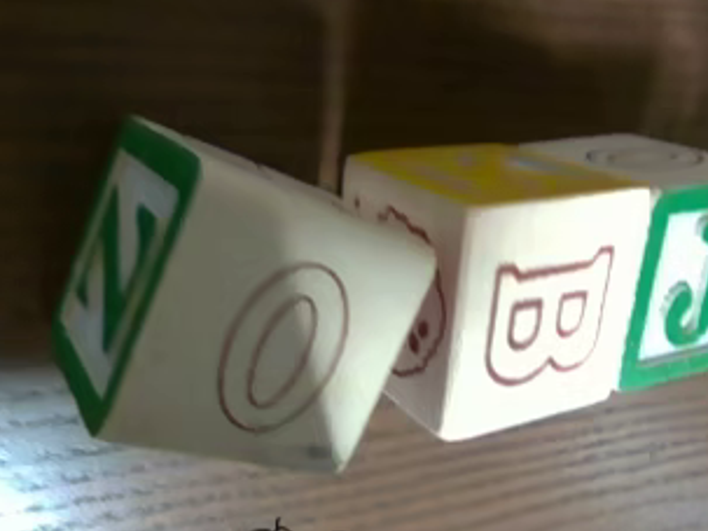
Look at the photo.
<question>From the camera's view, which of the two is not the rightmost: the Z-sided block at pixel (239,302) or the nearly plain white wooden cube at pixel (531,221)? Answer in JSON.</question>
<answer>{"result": "the Z-sided block"}</answer>
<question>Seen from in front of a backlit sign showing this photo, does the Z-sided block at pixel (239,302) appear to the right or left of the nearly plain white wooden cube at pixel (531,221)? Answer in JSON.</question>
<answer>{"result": "left"}</answer>
